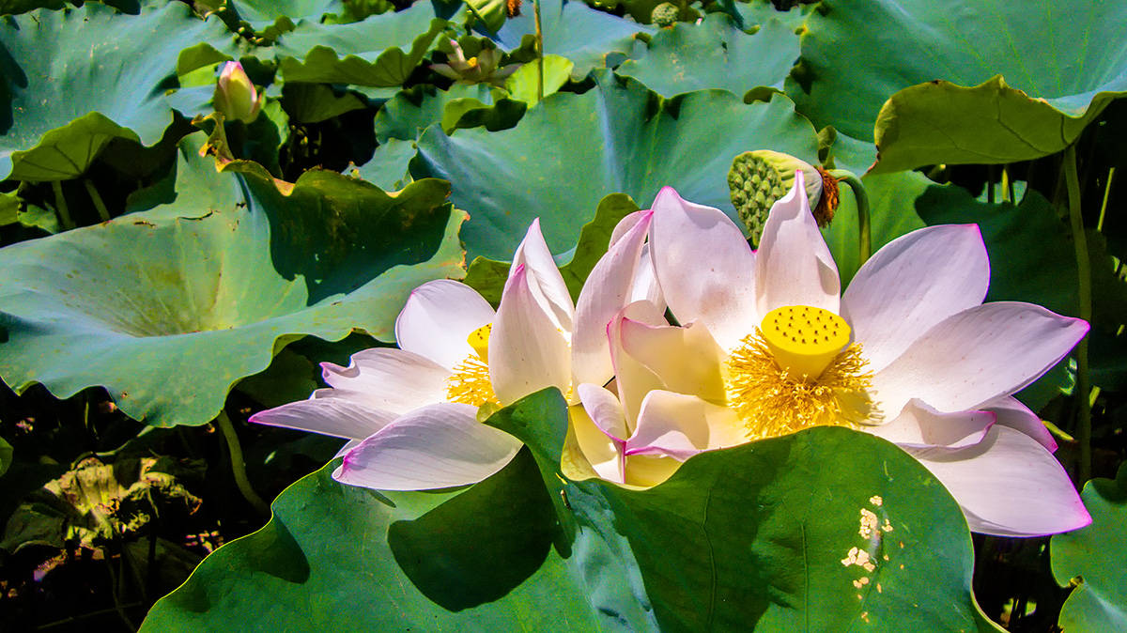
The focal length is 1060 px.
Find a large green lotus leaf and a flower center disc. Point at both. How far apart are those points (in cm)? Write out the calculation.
Large green lotus leaf: at (767, 534), depth ≈ 43.7 cm
Flower center disc: at (799, 374), depth ≈ 49.5 cm
Offset in the image plane ≈ 6.8 cm
Depth offset = 49.5 - 43.7 = 5.8 cm
Straight-line distance = √(offset in the image plane² + depth offset²) = √(6.8² + 5.8²) = 8.9 cm
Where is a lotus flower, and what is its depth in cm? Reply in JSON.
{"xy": [834, 362], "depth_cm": 50.2}
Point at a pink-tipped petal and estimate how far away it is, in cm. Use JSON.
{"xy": [979, 356], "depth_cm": 45.9}
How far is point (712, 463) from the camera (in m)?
0.422
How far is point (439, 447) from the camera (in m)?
0.462
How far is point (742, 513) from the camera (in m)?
0.437
